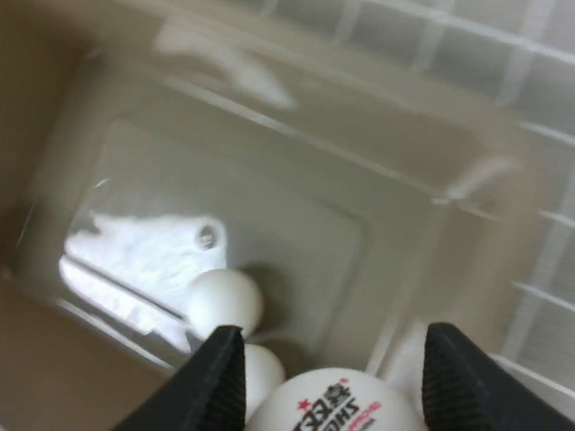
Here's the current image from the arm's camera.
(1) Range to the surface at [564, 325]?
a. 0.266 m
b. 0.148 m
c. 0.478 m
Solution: a. 0.266 m
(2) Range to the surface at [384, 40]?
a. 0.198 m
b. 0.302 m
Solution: b. 0.302 m
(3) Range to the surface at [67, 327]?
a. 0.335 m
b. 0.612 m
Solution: a. 0.335 m
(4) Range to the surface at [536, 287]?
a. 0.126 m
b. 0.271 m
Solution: b. 0.271 m
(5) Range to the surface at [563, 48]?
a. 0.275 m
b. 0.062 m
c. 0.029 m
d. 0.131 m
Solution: a. 0.275 m
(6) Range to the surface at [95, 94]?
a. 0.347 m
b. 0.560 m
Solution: a. 0.347 m
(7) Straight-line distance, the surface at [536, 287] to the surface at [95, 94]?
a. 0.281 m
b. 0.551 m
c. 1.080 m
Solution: a. 0.281 m
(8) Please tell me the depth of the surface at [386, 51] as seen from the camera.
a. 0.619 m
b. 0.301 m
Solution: b. 0.301 m
